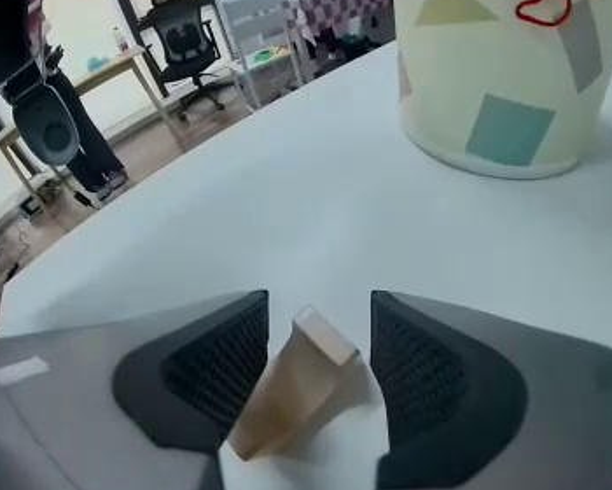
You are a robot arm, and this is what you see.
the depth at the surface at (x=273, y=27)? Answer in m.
1.201

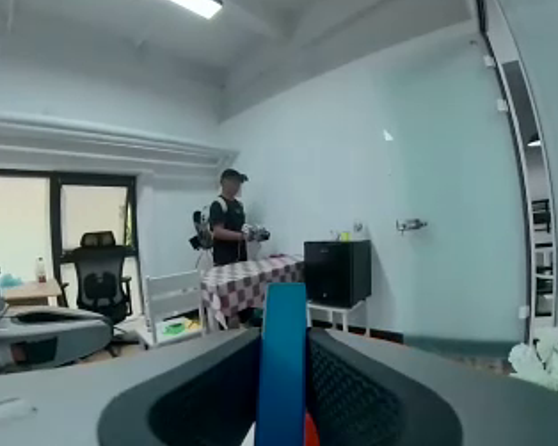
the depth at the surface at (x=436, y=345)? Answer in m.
1.828

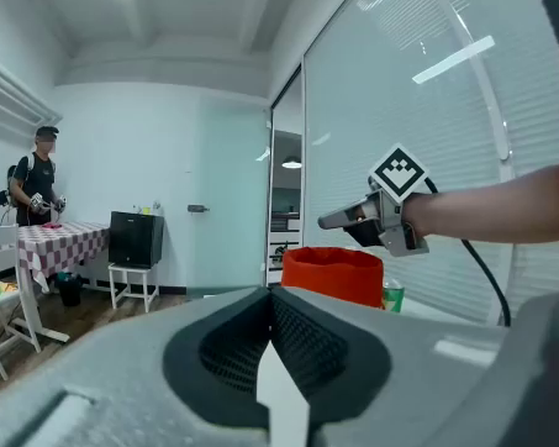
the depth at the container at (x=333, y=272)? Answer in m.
0.263

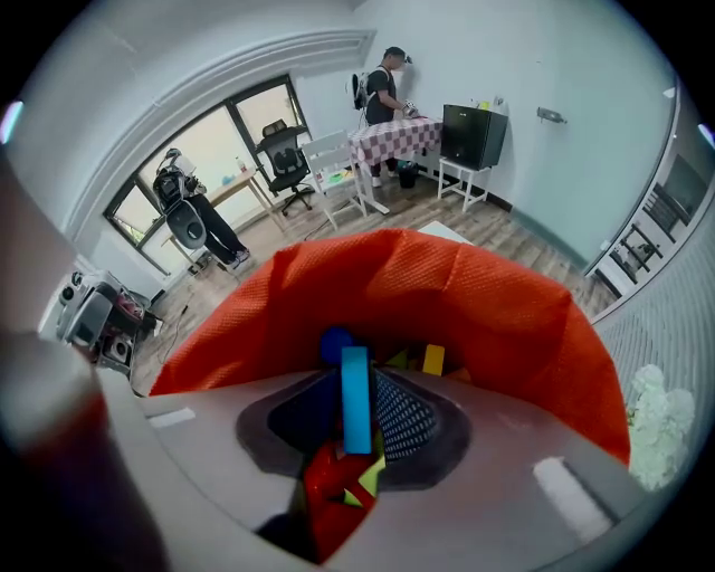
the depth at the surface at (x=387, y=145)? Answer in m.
1.104

